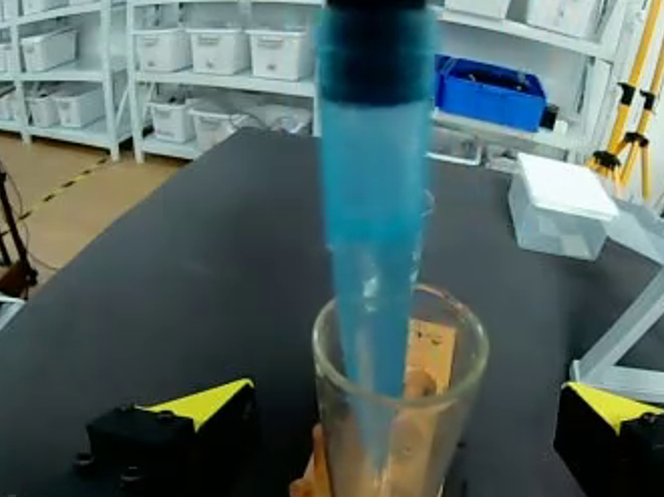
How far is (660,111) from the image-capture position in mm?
1683

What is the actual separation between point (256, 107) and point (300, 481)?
7.113 ft

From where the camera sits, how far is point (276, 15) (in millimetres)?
2080

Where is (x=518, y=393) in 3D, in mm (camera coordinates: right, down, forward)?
(133, 109, 278)

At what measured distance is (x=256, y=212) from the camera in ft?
1.545

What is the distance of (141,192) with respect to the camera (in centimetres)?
205.3

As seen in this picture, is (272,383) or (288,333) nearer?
(272,383)

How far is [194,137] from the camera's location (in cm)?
226.9

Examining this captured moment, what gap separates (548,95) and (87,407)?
2270mm

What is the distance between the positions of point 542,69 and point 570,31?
1.982 feet

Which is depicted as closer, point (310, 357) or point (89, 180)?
point (310, 357)

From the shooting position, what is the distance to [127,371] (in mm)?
284

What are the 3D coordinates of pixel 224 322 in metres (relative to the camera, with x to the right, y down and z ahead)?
(-0.088, 0.059, 0.333)

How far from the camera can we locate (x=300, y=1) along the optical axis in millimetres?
1584

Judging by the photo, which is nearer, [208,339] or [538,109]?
[208,339]

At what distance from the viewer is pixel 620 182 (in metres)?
1.540

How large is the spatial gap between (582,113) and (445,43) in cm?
79.6
